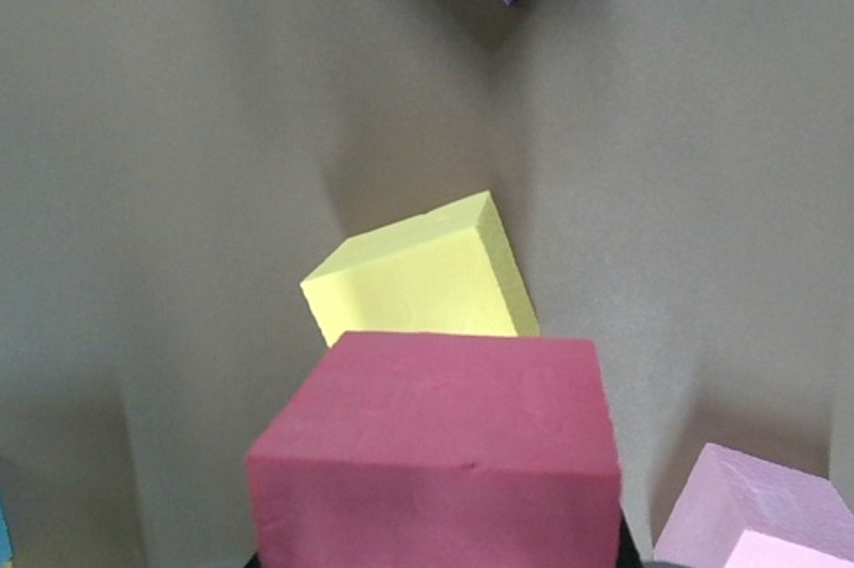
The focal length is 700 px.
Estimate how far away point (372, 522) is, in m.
0.113
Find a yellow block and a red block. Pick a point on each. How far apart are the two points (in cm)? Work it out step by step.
Yellow block: pixel (435, 270), depth ≈ 22.2 cm
Red block: pixel (435, 479), depth ≈ 11.0 cm
Offset in the image plane ≈ 3.7 cm
Depth offset = 22.2 - 11.0 = 11.2 cm
Distance = sqrt(offset in the image plane^2 + depth offset^2) = sqrt(3.7^2 + 11.2^2) = 11.8 cm
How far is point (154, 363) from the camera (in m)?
0.304
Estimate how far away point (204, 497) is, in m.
0.325
